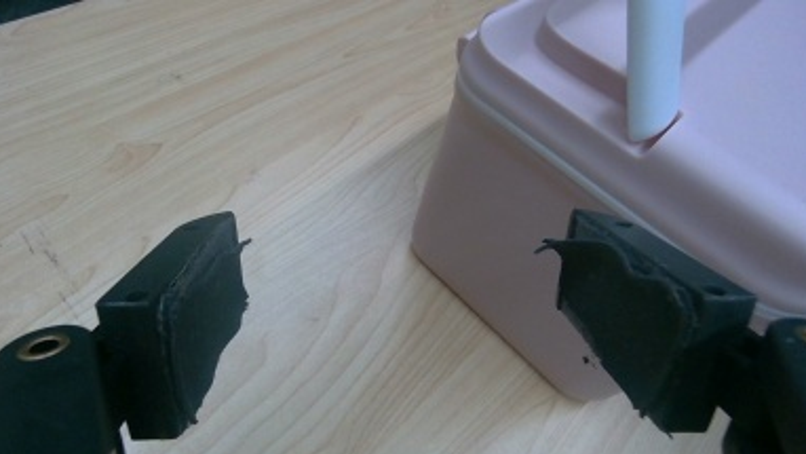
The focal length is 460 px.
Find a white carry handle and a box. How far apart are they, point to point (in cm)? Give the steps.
White carry handle: at (655, 100), depth ~ 13.9 cm
Box: at (714, 184), depth ~ 13.9 cm
Gap across the image ~ 3.2 cm
Depth gap = 13.9 - 13.9 = 0.0 cm
Total distance = sqrt(gap across the image**2 + depth gap**2) = sqrt(3.2**2 + 0.0**2) = 3.2 cm
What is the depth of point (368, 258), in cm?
29.0
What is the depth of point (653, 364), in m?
0.08
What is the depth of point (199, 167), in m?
0.31
